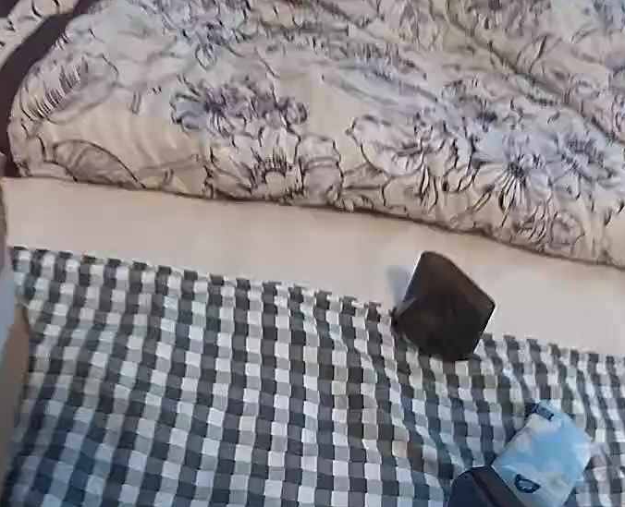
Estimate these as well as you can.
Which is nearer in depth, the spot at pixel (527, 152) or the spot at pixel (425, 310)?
the spot at pixel (425, 310)

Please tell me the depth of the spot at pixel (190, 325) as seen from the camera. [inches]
~14.2 inches

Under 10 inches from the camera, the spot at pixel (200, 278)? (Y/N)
N

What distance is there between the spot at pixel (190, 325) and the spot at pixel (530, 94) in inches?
~17.9 inches

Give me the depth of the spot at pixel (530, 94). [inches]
~23.1 inches

